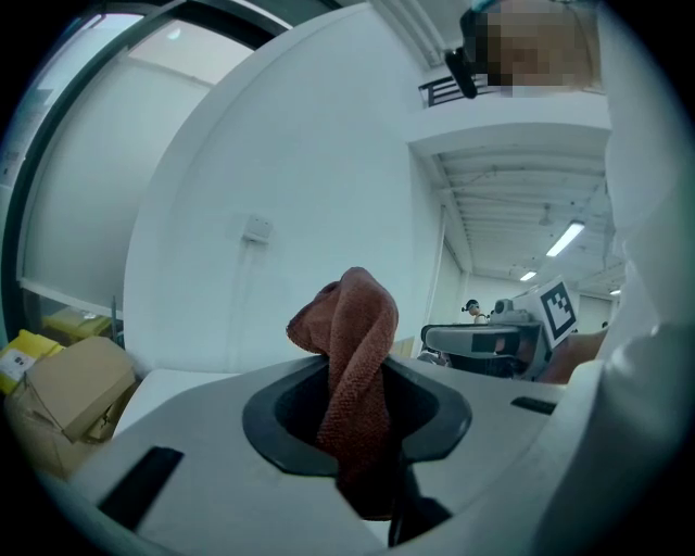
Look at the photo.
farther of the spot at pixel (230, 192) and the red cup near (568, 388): not in the image
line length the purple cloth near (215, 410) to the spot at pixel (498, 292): not in this picture
